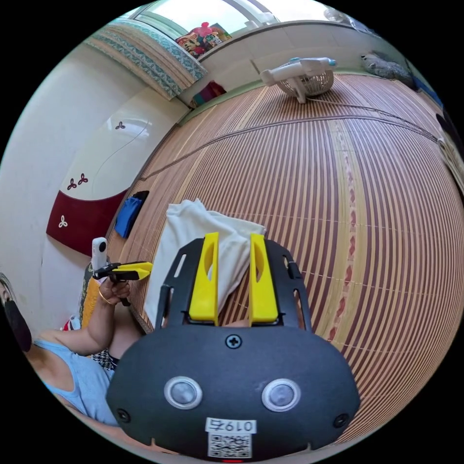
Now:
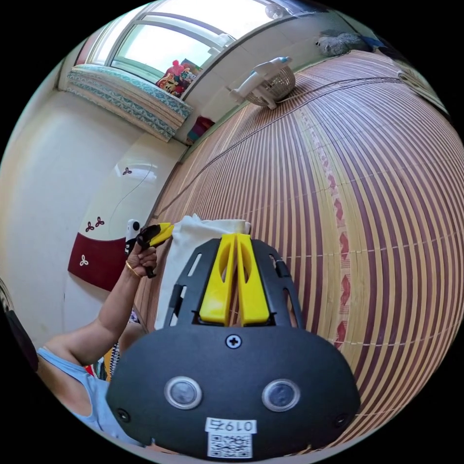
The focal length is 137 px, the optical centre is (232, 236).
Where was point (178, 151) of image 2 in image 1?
[178, 112]
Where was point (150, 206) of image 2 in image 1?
[139, 166]
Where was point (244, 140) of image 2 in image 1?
[266, 127]
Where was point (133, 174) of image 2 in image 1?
[126, 130]
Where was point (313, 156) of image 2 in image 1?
[343, 185]
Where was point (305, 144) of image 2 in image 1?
[337, 167]
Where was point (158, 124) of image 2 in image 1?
[165, 81]
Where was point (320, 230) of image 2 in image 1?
[333, 257]
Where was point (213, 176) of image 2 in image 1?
[226, 156]
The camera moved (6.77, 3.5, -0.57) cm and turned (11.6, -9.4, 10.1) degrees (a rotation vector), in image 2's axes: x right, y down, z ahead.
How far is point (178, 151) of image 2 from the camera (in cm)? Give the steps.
Same point in image 1: (178, 112)
Lens distortion: too large to triangulate
Depth by eye: about 140.3 cm
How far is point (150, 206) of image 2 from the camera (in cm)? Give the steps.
Same point in image 1: (139, 166)
Lens distortion: too large to triangulate
Depth by eye: about 114.1 cm
